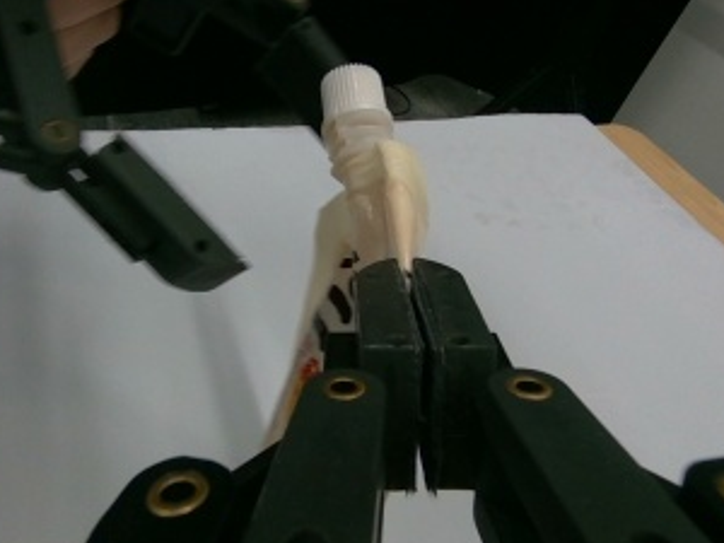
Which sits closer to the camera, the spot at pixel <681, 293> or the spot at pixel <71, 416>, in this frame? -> the spot at pixel <71, 416>
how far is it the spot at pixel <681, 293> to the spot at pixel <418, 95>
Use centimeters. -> 153.1 centimeters
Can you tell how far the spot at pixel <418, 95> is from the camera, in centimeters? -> 175.3 centimeters
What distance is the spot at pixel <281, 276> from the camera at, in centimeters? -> 29.3 centimeters
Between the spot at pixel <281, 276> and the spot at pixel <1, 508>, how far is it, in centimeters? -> 15.9 centimeters
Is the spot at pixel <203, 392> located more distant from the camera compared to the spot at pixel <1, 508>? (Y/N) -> Y
